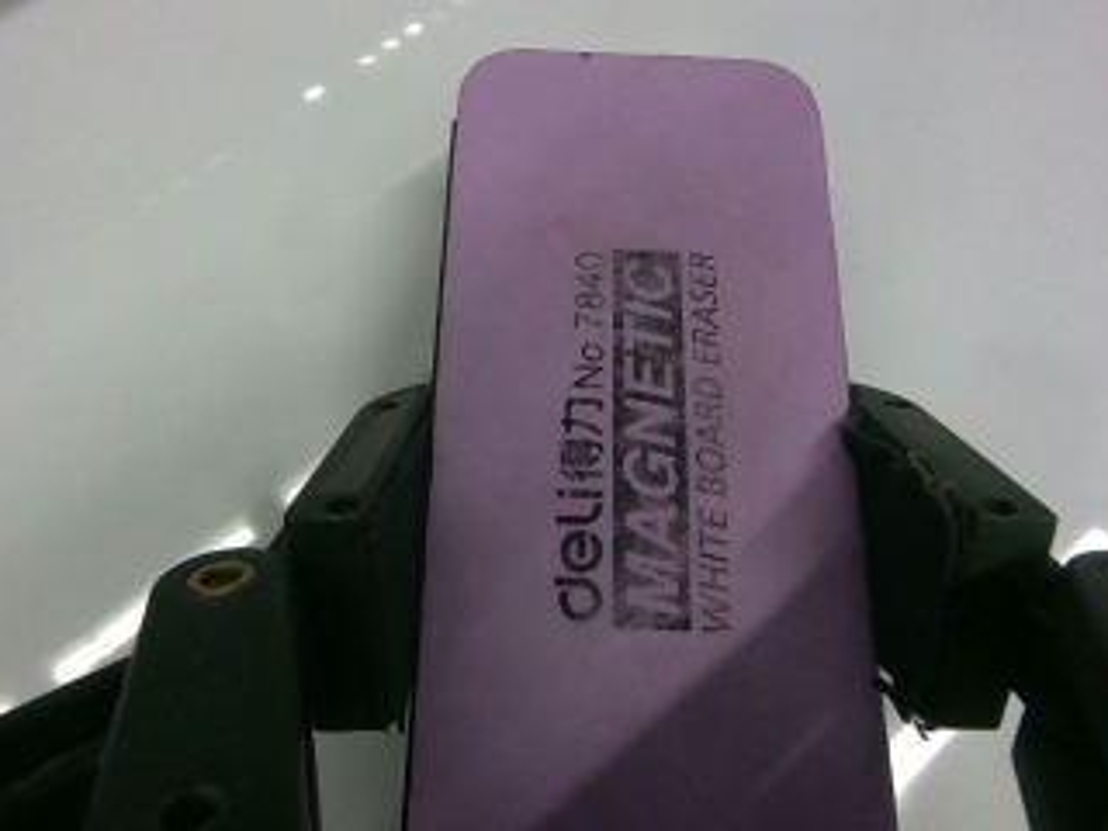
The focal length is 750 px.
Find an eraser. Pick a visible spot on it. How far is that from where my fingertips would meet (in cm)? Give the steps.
Where the fingertips would meet: pixel (625, 466), depth ≈ 11.4 cm
Eraser: pixel (649, 701), depth ≈ 7.4 cm
Ahead = object depth − fingertip depth = 7.4 − 11.4 = -4.0 cm
Right of the fingertips ≈ -0.1 cm
Down from the fingertips ≈ 2.1 cm
Distance = √(ahead² + right² + down²) = √((-4.0)² + (-0.1)² + 2.1²) = 4.5 cm
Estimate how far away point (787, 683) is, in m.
0.075
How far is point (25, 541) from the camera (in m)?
0.114
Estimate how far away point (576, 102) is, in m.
0.095
